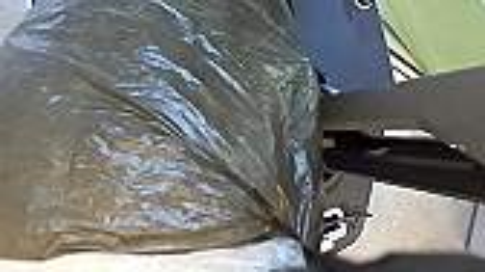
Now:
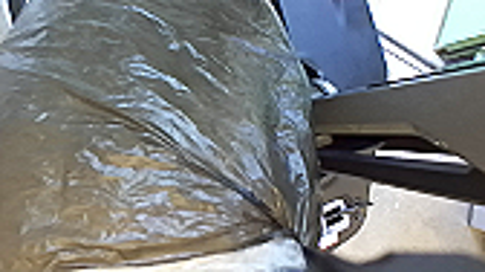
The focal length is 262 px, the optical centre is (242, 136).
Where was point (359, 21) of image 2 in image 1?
[370, 35]
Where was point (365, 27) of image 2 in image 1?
[375, 42]
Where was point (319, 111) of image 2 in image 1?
[325, 110]
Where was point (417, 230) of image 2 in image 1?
[413, 250]
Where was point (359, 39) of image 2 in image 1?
[368, 51]
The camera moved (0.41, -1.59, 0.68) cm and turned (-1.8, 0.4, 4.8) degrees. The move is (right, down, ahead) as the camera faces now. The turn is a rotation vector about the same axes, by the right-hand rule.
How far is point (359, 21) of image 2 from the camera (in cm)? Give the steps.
Same point in image 1: (370, 35)
Lens distortion: small
With the camera's turn undone = (370, 35) rotated by (1.8, -0.4, -4.8) degrees = (360, 15)
Parallax in y = 15 - 21 = -6 px, too small to triangulate
Estimated depth ≈ 57.0 cm
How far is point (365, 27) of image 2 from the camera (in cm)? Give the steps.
Same point in image 1: (375, 42)
Lens distortion: small
With the camera's turn undone = (375, 42) rotated by (1.8, -0.4, -4.8) degrees = (366, 22)
Parallax in y = 22 - 27 = -5 px, too small to triangulate
Estimated depth ≈ 57.6 cm
